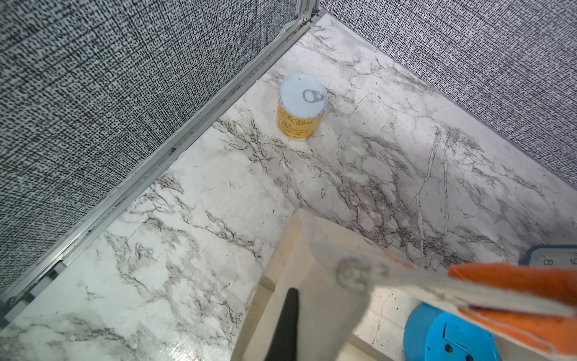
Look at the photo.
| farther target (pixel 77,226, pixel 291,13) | Pixel 291,13. |
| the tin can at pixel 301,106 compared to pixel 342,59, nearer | The tin can at pixel 301,106. |
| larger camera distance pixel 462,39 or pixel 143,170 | Pixel 462,39. |
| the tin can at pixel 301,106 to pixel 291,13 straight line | 32.0 cm. |
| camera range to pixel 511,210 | 37.5 cm. |
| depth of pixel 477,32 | 36.8 cm. |
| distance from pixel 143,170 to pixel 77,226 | 10.9 cm. |
